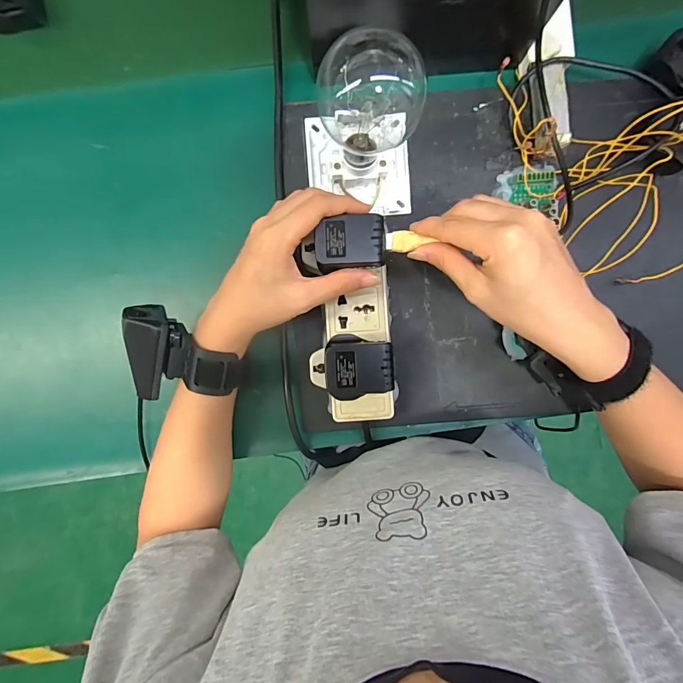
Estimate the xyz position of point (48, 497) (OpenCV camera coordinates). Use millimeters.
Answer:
(-774, 413, 1050)

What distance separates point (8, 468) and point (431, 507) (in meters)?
0.370

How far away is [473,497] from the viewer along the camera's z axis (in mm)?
258

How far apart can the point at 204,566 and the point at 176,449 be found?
8.9 cm

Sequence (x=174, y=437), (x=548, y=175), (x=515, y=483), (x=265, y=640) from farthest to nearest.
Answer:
1. (x=548, y=175)
2. (x=174, y=437)
3. (x=515, y=483)
4. (x=265, y=640)

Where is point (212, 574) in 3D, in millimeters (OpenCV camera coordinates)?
(-97, 174, 297)

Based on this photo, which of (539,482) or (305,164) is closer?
(539,482)

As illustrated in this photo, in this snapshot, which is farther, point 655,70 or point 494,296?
point 655,70

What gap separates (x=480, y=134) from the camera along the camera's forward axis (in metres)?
0.353

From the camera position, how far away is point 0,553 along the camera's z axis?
1016 mm

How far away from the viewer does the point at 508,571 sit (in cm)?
21.2

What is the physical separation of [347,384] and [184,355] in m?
0.125

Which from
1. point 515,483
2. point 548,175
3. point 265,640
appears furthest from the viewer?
point 548,175

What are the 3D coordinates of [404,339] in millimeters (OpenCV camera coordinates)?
(57, -2, 360)

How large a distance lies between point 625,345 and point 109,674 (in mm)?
366

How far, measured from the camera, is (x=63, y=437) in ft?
1.177

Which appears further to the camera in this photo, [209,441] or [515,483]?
[209,441]

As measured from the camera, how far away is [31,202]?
34.6 centimetres

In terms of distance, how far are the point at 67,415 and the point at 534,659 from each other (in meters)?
0.386

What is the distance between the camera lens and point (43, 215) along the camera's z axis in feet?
1.139

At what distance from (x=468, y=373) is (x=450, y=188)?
166mm

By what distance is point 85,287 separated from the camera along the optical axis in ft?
1.162

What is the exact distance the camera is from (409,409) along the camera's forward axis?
358 millimetres
